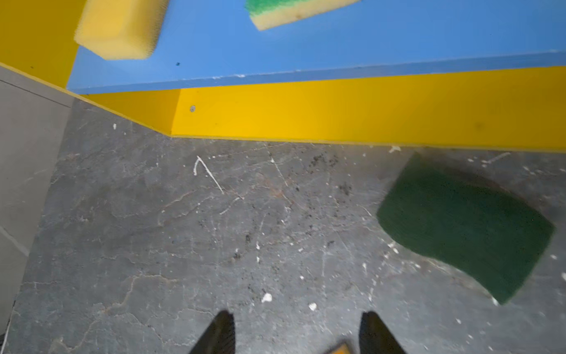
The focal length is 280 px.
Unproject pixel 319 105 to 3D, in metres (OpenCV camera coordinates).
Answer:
(0.041, -0.075, 0.306)

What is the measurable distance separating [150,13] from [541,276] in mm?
364

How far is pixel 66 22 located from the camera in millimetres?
279

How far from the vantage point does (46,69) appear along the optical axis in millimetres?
270

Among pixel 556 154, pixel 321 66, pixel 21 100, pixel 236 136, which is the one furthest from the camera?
pixel 21 100

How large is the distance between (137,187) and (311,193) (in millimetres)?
276

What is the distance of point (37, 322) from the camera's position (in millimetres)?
473

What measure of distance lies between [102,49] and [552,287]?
40.0 cm

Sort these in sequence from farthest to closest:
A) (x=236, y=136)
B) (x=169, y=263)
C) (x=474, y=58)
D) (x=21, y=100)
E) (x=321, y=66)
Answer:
(x=21, y=100), (x=169, y=263), (x=236, y=136), (x=321, y=66), (x=474, y=58)

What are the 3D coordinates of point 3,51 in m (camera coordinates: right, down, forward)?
(-0.236, -0.101, 0.244)

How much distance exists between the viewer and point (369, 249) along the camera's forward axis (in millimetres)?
267

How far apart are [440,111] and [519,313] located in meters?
0.165

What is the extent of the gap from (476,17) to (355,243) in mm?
200

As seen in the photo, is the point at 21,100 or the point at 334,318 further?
the point at 21,100

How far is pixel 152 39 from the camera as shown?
23.1 cm

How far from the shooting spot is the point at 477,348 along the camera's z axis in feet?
0.714

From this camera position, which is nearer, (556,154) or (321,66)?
(321,66)

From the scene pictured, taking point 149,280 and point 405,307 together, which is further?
point 149,280

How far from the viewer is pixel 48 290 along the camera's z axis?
0.477 meters

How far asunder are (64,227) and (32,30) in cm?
33.9

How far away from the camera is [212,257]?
1.134 feet

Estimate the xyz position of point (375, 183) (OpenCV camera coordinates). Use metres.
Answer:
(0.093, 0.006, 0.275)

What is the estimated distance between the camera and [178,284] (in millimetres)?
361
